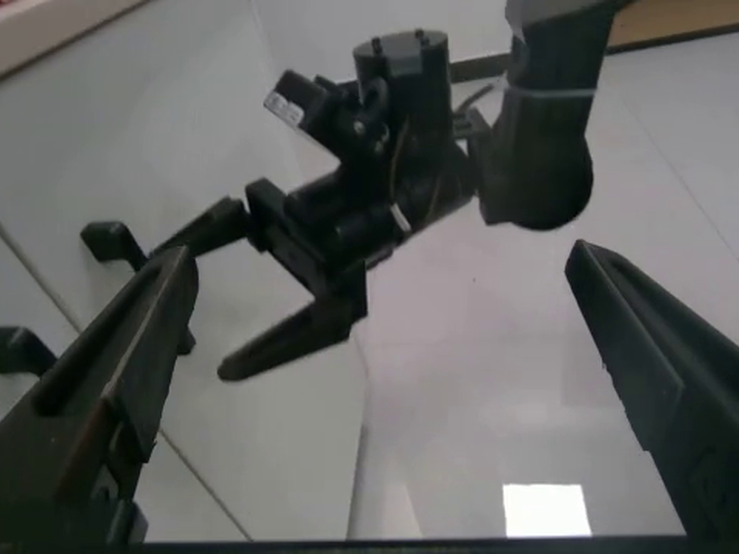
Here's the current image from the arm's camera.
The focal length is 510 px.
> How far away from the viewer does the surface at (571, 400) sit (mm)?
Somewhere near 893 millimetres.
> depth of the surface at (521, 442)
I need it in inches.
Around 33.4 inches.
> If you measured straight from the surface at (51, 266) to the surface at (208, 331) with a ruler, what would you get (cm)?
Straight line: 16.5 centimetres.
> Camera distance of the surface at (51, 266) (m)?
Maybe 0.256 metres.
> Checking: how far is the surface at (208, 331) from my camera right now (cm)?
41.0 centimetres from the camera.
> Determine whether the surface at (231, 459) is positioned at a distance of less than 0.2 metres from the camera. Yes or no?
No.
